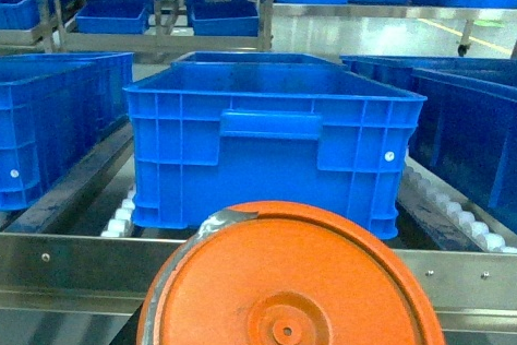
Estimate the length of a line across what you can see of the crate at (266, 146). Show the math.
Physical size ≈ 28.0 cm
Endpoints: (135, 141), (403, 153)
Apparent size = √((403 − 135)² + (153 − 141)²) = 268 px
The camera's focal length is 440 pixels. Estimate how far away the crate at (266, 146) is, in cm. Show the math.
Depth = focal length × physical size ÷ apparent size = 440 × 28.0 ÷ 268 = 46.0 cm
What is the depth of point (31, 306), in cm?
48.5
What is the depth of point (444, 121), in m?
0.71
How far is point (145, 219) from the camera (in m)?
0.50
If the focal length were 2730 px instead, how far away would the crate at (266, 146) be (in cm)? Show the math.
Depth = focal length × physical size ÷ apparent size = 2730 × 28.0 ÷ 268 = 285.2 cm
